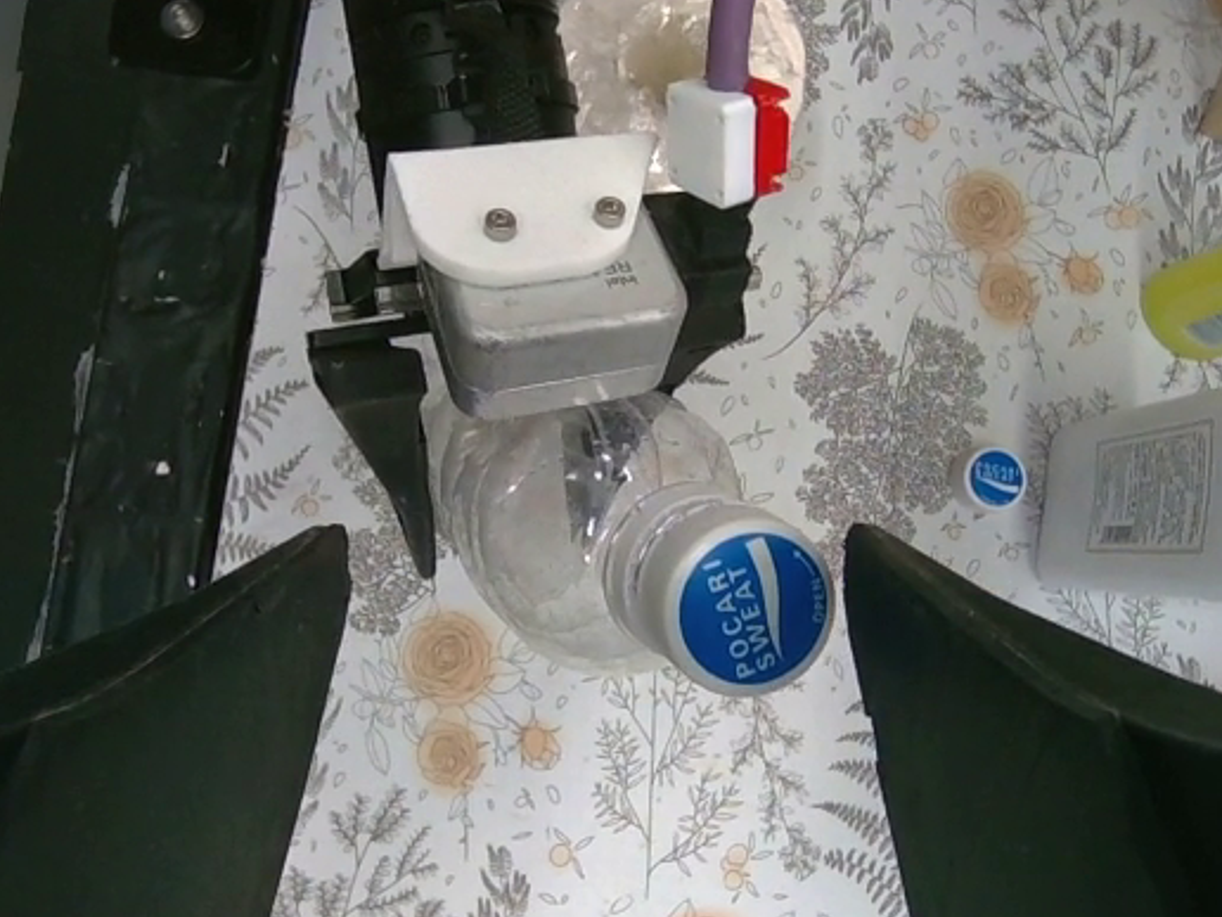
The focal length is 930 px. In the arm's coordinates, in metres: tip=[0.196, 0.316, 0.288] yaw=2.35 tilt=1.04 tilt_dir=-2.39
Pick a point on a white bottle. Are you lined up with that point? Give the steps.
White bottle: pixel (1220, 496)
Going straight down, the gripper lands at: (588, 554)
Gap right in the image ≈ 0.213 m
Gap up in the image ≈ 0.023 m
Image right, in the arm's axes = (cos(yaw), sin(yaw)) = (cos(2.35), sin(2.35)) = (-0.703, 0.711)
Image up, in the arm's axes = (-sin(yaw), cos(yaw)) = (-0.711, -0.703)
Move = gap right * image right + gap up * image up = 0.213 * (-0.703, 0.711) + 0.023 * (-0.711, -0.703) = (-0.166, 0.135) m
New position = tip + move = (0.196, 0.316) + (-0.166, 0.135) = (0.030, 0.451) m
Distance to move = sqrt((-0.166)^2 + 0.135^2) = 0.214 m
Lined up (within 0.02 m)? 0.214 >= 0.02, so no
